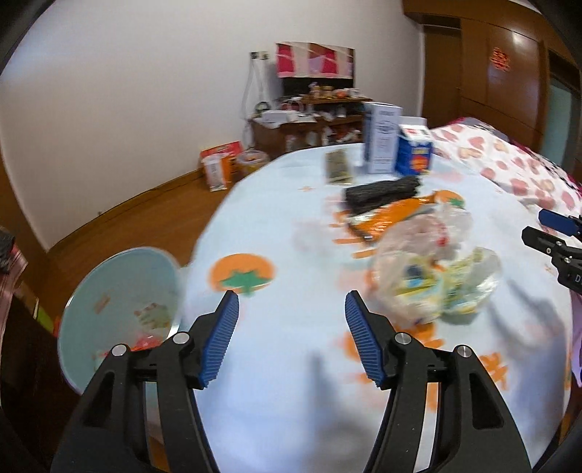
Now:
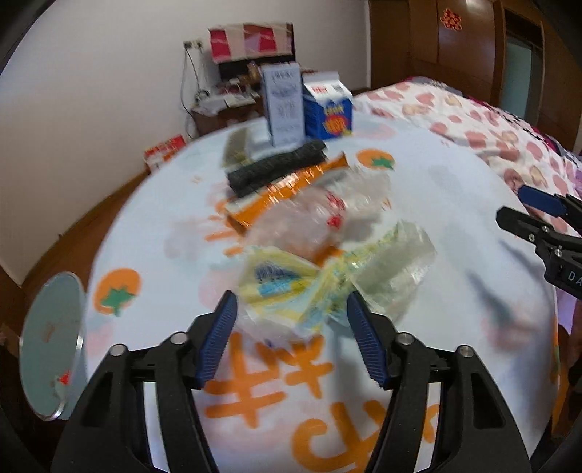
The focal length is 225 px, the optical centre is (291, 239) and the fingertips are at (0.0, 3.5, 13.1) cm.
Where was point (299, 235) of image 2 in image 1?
[418, 249]
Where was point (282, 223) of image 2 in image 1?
[404, 239]
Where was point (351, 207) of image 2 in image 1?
[449, 234]
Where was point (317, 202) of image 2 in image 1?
[432, 227]
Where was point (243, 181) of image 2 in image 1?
[365, 200]
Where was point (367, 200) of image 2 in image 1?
[459, 230]
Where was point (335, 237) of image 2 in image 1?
[439, 254]
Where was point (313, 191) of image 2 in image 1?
[427, 218]
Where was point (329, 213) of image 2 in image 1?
[439, 235]
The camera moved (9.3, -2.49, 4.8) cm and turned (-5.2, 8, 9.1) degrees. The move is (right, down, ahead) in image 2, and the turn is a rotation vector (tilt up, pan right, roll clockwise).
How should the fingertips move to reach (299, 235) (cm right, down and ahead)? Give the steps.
Match in image 1: (418, 249)
Lens distortion: too large to triangulate
Depth ≈ 16.5 cm
Right of the camera = (x − centre x) × depth / focal length = (299 − 291) × 16.5 / 225 = 0.6 cm
Down from the camera = (y − centre y) × depth / focal length = (235 − 239) × 16.5 / 225 = -0.3 cm
Offset = (right, down, depth) − fingertips = (0.6, -0.3, 16.5) − (0.0, 3.5, 13.1) = (0.6, -3.8, 3.4) cm
Between the fingers? no
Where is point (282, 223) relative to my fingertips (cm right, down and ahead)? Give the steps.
Match in image 1: (404, 239)
Lens distortion: too large to triangulate
Depth ≈ 17.0 cm
Right of the camera = (x − centre x) × depth / focal length = (282 − 291) × 17.0 / 225 = -0.7 cm
Down from the camera = (y − centre y) × depth / focal length = (223 − 239) × 17.0 / 225 = -1.2 cm
Offset = (right, down, depth) − fingertips = (-0.7, -1.2, 17.0) − (0.0, 3.5, 13.1) = (-0.7, -4.7, 3.9) cm
Between the fingers? no
